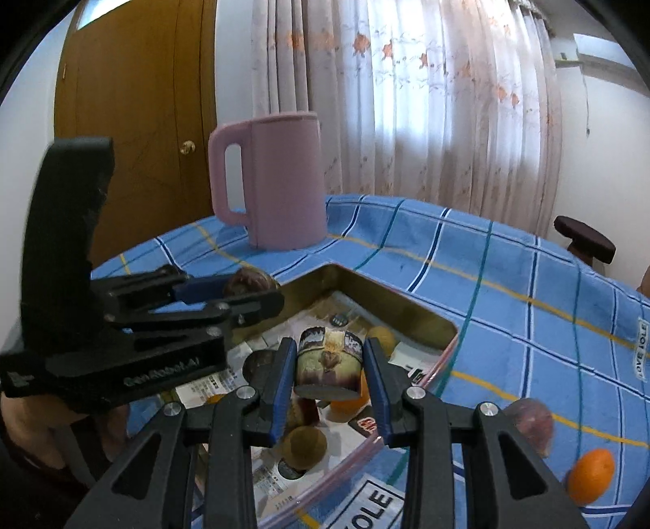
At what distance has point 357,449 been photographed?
10.2 centimetres

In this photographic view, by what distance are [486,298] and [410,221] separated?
0.169 metres

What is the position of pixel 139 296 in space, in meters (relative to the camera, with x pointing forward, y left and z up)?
(0.126, 0.120, -0.011)

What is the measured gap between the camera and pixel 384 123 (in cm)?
93.2

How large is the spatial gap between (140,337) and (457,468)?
19.2cm

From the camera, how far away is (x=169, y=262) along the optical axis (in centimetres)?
35.8

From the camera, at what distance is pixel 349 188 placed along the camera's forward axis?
102.8cm

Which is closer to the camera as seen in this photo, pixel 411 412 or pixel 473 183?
pixel 411 412

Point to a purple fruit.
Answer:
(532,423)

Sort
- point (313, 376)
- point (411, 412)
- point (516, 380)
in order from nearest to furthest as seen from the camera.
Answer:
point (411, 412) → point (313, 376) → point (516, 380)

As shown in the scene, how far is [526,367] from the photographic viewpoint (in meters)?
0.170

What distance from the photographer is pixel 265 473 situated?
0.122 metres

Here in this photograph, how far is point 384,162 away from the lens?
1.032 meters

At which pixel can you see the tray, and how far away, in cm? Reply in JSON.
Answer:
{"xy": [406, 303], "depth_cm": 20.5}

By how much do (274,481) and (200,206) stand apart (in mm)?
1065

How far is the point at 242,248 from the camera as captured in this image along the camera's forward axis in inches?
15.74

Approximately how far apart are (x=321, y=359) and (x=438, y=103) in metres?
1.344

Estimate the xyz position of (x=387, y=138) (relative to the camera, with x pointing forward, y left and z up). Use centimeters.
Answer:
(97.7, -26.9, 63.7)

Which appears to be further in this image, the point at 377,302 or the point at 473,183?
the point at 473,183
